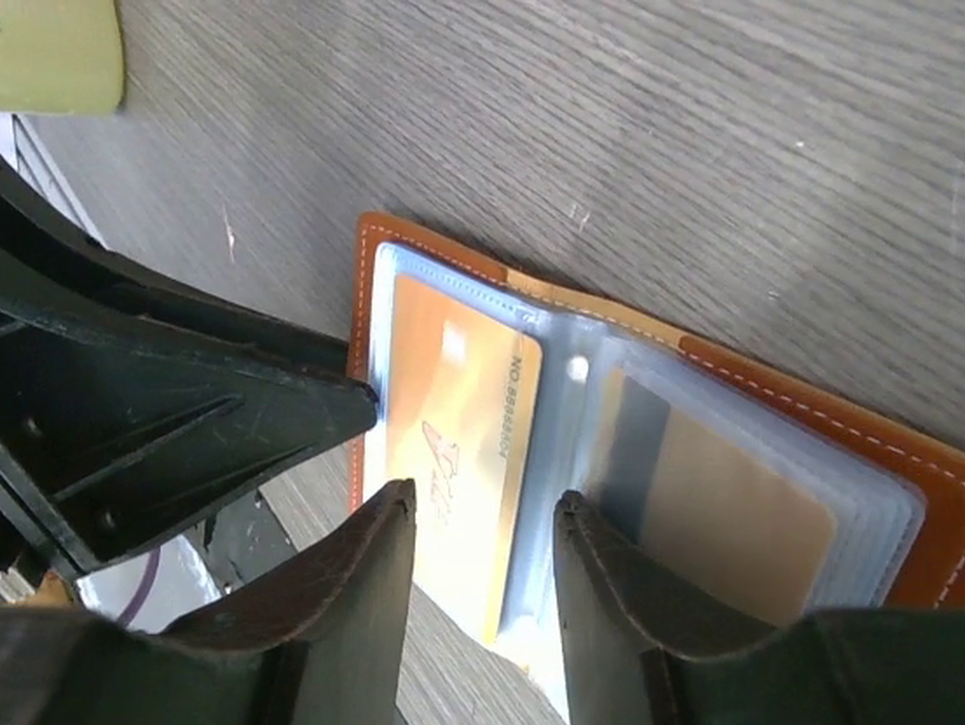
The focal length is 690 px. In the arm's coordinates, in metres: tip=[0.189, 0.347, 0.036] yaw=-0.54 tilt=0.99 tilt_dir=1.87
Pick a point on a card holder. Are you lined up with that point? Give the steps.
Card holder: pixel (913, 519)
Going straight down, the gripper lands at: (514, 490)
Gap right in the picture ~ 0.079 m
Gap up in the picture ~ 0.018 m, ignoring height (the point only appears below the landing spot because of the viewpoint)
Picture right, in the arm's axes = (cos(yaw), sin(yaw)) = (cos(-0.54), sin(-0.54)) = (0.858, -0.514)
Picture up, in the arm's axes = (-sin(yaw), cos(yaw)) = (0.514, 0.858)
Move = gap right * picture right + gap up * picture up = 0.079 * (0.858, -0.514) + 0.018 * (0.514, 0.858) = (0.077, -0.025) m
Goal = tip + move = (0.189, 0.347) + (0.077, -0.025) = (0.266, 0.322) m
Distance to move = sqrt(0.077**2 + (-0.025)**2) = 0.081 m
Lined up (within 0.02 m)? 0.081 >= 0.02, so no
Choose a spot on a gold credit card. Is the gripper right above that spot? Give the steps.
Gold credit card: pixel (463, 385)
Going straight down, the gripper lands at: (514, 490)
Gap right in the picture ~ -0.017 m
Gap up in the picture ~ 0.021 m
Picture right, in the arm's axes = (cos(yaw), sin(yaw)) = (cos(-0.54), sin(-0.54)) = (0.858, -0.514)
Picture up, in the arm's axes = (-sin(yaw), cos(yaw)) = (0.514, 0.858)
Move = gap right * picture right + gap up * picture up = -0.017 * (0.858, -0.514) + 0.021 * (0.514, 0.858) = (-0.004, 0.027) m
Goal = tip + move = (0.189, 0.347) + (-0.004, 0.027) = (0.185, 0.374) m
Distance to move = sqrt((-0.004)**2 + 0.027**2) = 0.027 m
Lined up (within 0.02 m)? 0.027 >= 0.02, so no
